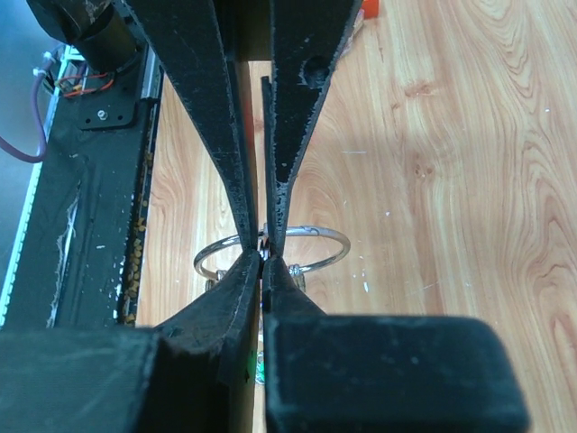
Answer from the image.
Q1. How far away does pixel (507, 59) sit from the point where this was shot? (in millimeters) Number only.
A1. 395

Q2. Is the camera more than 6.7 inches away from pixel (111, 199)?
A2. Yes.

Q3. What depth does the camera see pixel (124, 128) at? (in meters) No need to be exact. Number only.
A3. 0.43

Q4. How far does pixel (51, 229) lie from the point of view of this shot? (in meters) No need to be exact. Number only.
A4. 0.40

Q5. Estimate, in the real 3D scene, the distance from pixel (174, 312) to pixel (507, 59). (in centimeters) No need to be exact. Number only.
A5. 41

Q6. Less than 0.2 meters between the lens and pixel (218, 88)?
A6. Yes.

